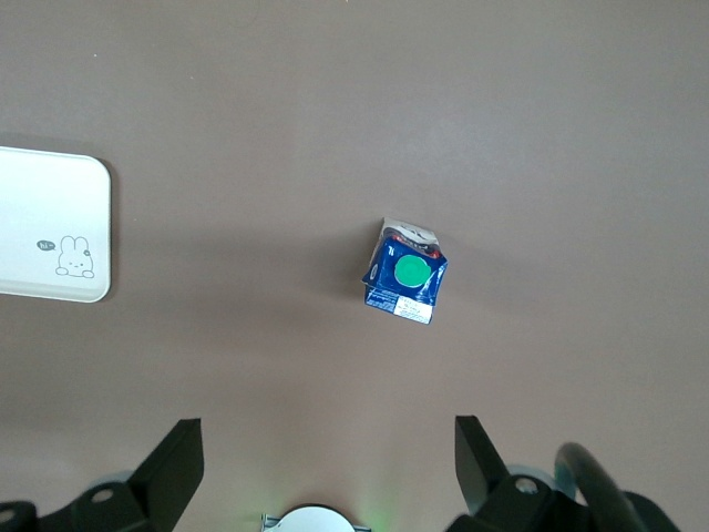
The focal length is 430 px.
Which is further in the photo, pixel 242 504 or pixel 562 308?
pixel 242 504

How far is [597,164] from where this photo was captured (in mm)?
605

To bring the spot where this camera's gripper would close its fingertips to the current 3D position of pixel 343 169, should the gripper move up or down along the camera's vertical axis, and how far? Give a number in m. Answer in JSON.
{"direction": "up", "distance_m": 0.202}

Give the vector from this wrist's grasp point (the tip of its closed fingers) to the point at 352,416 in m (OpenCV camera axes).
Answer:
(0.004, 0.178, 0.523)

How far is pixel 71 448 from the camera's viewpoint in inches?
28.08

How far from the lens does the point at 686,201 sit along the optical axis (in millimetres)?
610

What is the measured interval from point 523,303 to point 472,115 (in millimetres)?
284

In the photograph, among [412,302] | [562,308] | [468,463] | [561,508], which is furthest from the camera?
[562,308]

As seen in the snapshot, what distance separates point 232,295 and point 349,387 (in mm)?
233

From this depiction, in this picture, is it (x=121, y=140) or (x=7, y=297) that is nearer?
(x=121, y=140)

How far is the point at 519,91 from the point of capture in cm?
59.0

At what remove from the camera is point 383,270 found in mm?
448

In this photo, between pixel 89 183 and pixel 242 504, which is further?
pixel 242 504

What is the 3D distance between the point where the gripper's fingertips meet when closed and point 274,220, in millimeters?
499

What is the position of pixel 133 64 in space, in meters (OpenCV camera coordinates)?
(-0.315, -0.286, 0.598)

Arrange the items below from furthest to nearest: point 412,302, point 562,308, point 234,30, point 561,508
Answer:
1. point 562,308
2. point 234,30
3. point 412,302
4. point 561,508

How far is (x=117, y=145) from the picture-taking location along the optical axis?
618 mm

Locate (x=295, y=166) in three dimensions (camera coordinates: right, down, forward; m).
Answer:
(-0.089, -0.145, 0.618)

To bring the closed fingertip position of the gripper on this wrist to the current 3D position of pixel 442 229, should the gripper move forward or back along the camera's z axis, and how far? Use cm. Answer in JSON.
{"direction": "forward", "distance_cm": 46.4}

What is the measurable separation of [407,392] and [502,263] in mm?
249

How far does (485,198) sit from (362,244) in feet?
0.622

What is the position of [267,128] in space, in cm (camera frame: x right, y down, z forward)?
(-12.8, -19.9, 60.9)

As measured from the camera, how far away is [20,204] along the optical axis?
630mm

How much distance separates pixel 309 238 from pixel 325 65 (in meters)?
0.242

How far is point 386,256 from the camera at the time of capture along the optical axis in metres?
0.448

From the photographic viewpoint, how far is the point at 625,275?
633mm

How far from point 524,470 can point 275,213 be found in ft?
1.862
